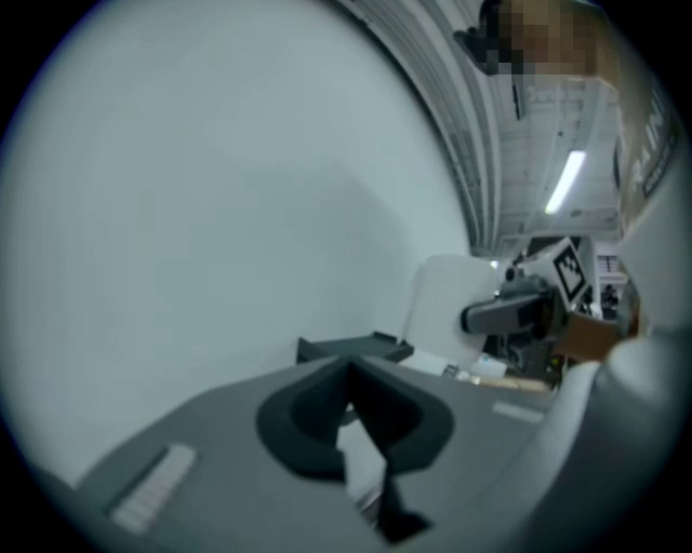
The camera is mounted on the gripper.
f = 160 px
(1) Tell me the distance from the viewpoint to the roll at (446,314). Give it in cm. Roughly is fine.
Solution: 14 centimeters
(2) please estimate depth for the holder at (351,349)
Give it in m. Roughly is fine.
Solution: 0.21 meters
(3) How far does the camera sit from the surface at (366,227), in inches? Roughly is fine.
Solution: 12 inches
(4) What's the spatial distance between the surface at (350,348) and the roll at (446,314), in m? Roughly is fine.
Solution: 0.14 meters
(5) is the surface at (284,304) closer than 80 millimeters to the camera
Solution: Nope
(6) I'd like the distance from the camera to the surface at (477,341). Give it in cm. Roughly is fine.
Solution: 13 centimeters
